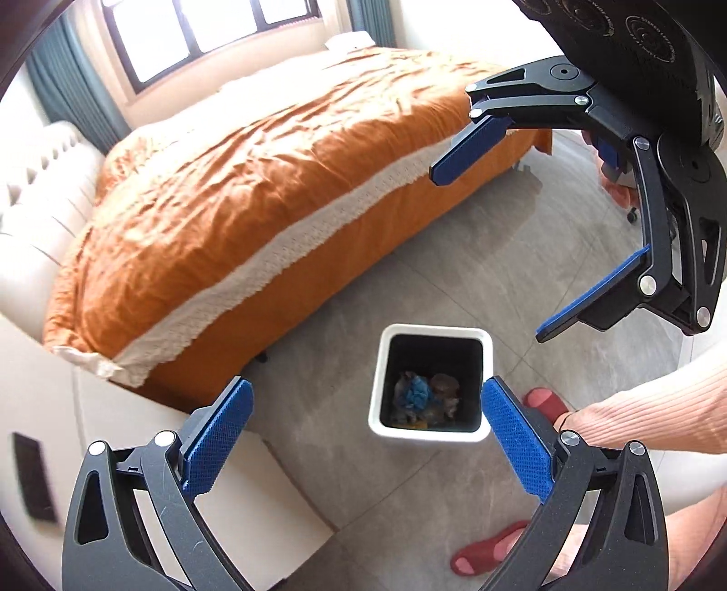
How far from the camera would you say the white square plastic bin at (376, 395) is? About 45.8cm.
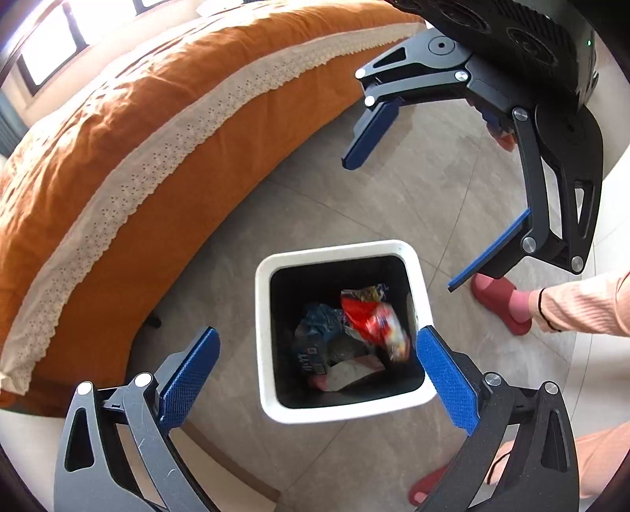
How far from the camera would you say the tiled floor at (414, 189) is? About 70.0cm.
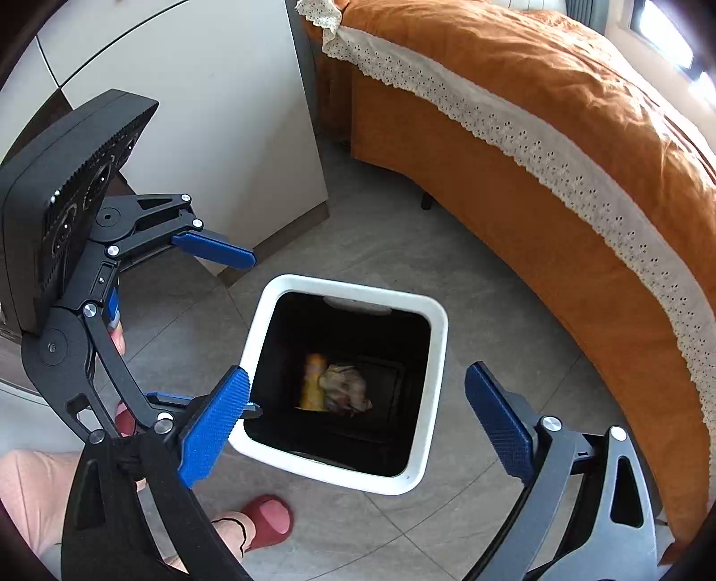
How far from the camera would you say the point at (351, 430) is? About 47.8cm.
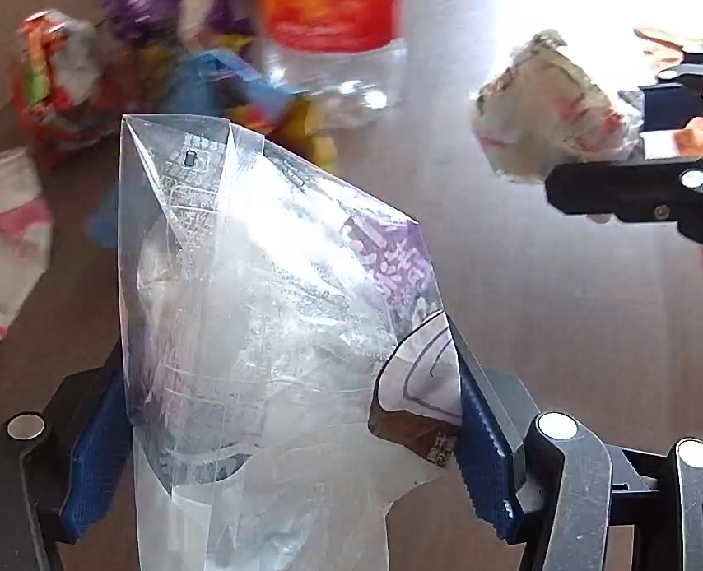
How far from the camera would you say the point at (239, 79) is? About 14.3cm.
